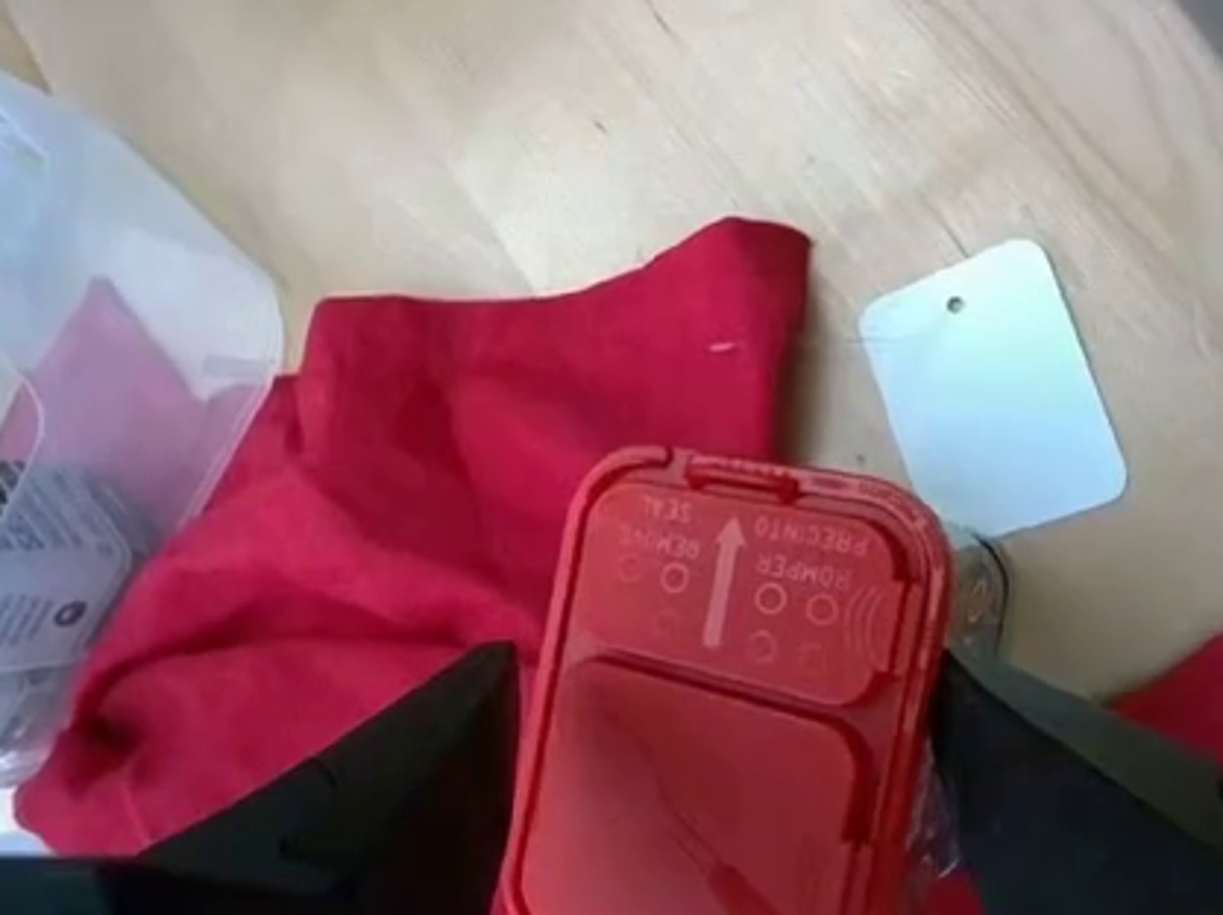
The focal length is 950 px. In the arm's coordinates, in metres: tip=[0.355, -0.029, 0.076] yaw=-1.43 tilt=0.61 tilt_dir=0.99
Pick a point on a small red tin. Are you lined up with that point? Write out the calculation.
Small red tin: pixel (728, 734)
Where the gripper would land, going straight down: (703, 691)
Offset right in the image ≈ 0.003 m
Offset up in the image ≈ -0.005 m
Image right, in the arm's axes = (cos(yaw), sin(yaw)) = (cos(-1.43), sin(-1.43)) = (0.140, -0.990)
Image up, in the arm's axes = (-sin(yaw), cos(yaw)) = (0.990, 0.140)
Move = offset right · image right + offset up · image up = 0.003 · (0.140, -0.990) + (-0.005) · (0.990, 0.140) = (-0.005, -0.004) m
New position = tip + move = (0.355, -0.029) + (-0.005, -0.004) = (0.350, -0.033) m
Distance to move = √((-0.005)² + (-0.004)²) = 0.006 m
Lined up (within 0.02 m)? 0.006 < 0.02, so yes
